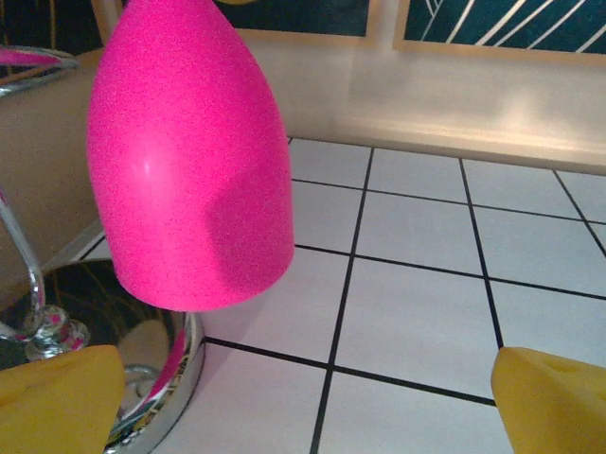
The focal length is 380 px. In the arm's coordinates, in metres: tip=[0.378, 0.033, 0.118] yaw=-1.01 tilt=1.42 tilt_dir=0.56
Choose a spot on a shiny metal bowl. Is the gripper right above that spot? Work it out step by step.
Shiny metal bowl: pixel (151, 378)
Where the gripper would land: below the picture
Gap right in the picture: about -0.075 m
Gap up in the picture: about 0.054 m
Picture right, in the arm's axes = (cos(yaw), sin(yaw)) = (cos(-1.01), sin(-1.01)) = (0.532, -0.847)
Picture up, in the arm's axes = (-sin(yaw), cos(yaw)) = (0.847, 0.532)
Move = gap right * picture right + gap up * picture up = -0.075 * (0.532, -0.847) + 0.054 * (0.847, 0.532) = (0.006, 0.092) m
New position = tip + move = (0.378, 0.033) + (0.006, 0.092) = (0.384, 0.125) m
Length of the move = sqrt(0.006^2 + 0.092^2) = 0.092 m
Lined up (within 0.02 m)? 0.092 >= 0.02, so no
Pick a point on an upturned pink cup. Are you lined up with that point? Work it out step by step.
Upturned pink cup: pixel (189, 161)
Where the gripper would land: below the picture
Gap right in the picture: about -0.038 m
Gap up in the picture: about 0.052 m
Picture right, in the arm's axes = (cos(yaw), sin(yaw)) = (cos(-1.01), sin(-1.01)) = (0.532, -0.847)
Picture up, in the arm's axes = (-sin(yaw), cos(yaw)) = (0.847, 0.532)
Move = gap right * picture right + gap up * picture up = -0.038 * (0.532, -0.847) + 0.052 * (0.847, 0.532) = (0.024, 0.060) m
New position = tip + move = (0.378, 0.033) + (0.024, 0.060) = (0.402, 0.093) m
Length of the move = sqrt(0.024^2 + 0.060^2) = 0.065 m
Lined up (within 0.02 m)? 0.065 >= 0.02, so no
